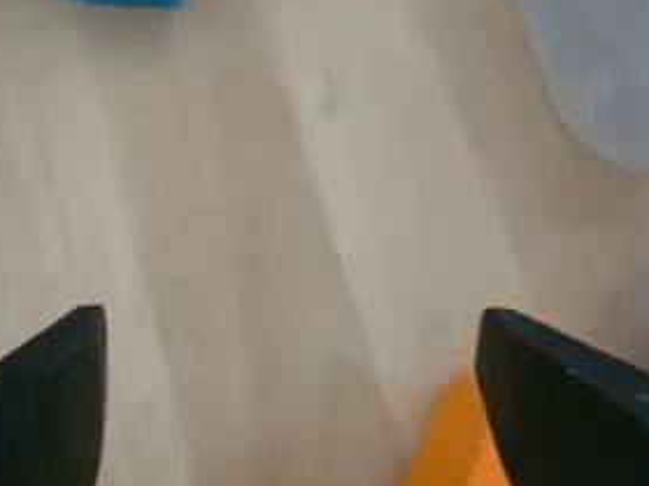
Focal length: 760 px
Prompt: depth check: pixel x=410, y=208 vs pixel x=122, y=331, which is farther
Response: pixel x=410, y=208

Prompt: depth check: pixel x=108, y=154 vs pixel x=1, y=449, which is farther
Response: pixel x=108, y=154

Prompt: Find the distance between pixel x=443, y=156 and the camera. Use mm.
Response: 206 millimeters

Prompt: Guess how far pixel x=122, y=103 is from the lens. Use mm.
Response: 184 millimeters

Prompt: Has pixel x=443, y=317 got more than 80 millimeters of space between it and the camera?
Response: yep

